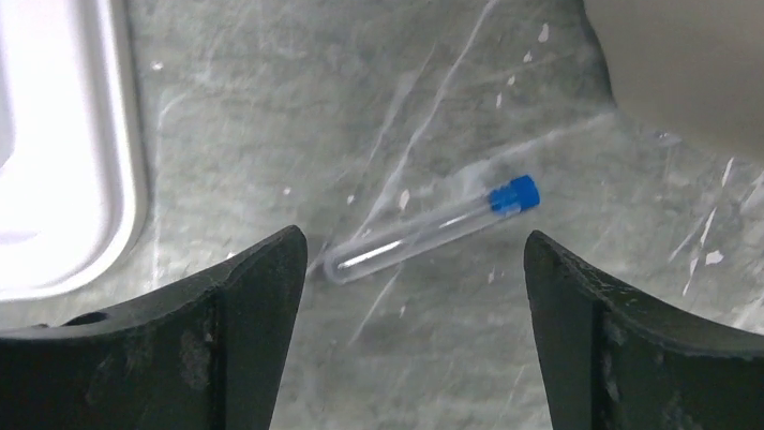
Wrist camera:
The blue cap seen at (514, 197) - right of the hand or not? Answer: yes
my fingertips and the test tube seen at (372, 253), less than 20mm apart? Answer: no
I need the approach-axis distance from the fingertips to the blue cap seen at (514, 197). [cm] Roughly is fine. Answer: 3cm
